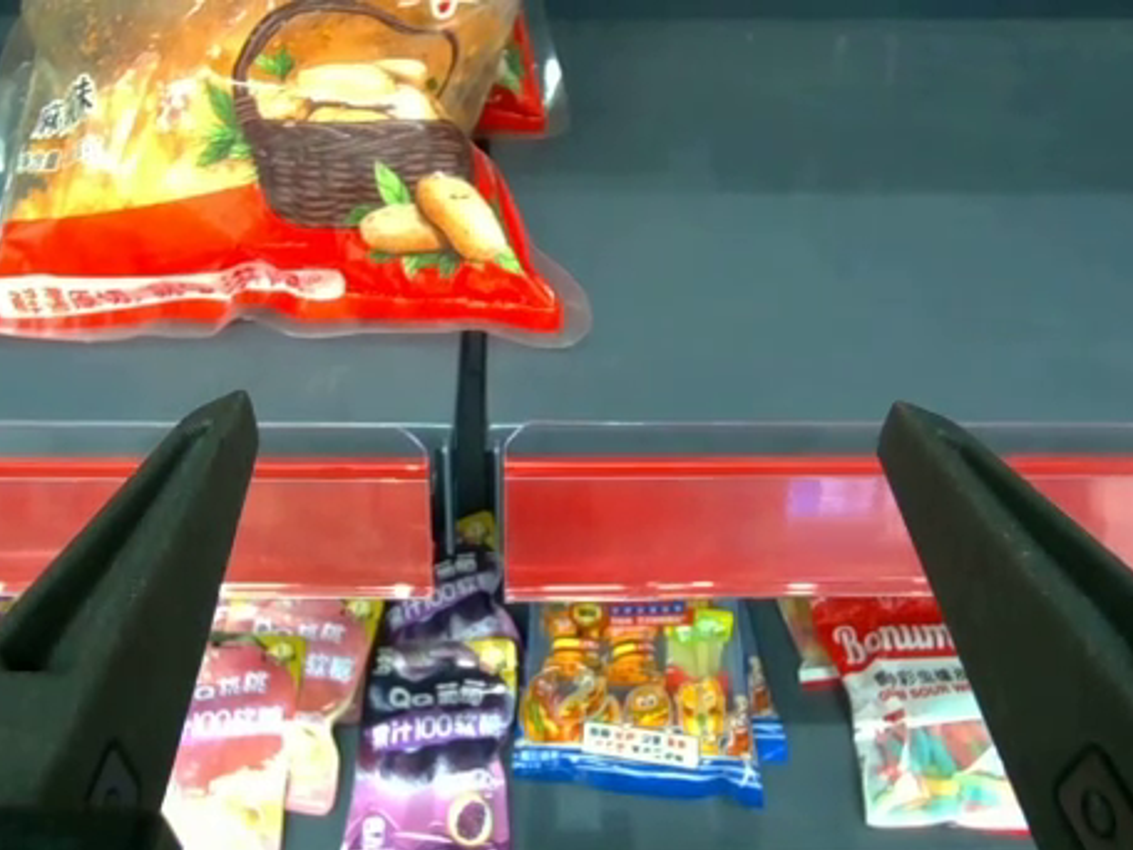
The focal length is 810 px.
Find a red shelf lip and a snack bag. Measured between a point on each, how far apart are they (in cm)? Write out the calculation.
Red shelf lip: pixel (627, 525), depth ≈ 21.6 cm
Snack bag: pixel (632, 704), depth ≈ 55.9 cm
Gap in the image plane ≈ 15.9 cm
Depth gap = 55.9 - 21.6 = 34.3 cm
Distance = √(gap in the image plane² + depth gap²) = √(15.9² + 34.3²) = 37.8 cm
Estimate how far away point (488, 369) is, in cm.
23.5
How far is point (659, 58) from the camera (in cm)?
38.1
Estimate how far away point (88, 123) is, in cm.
24.2
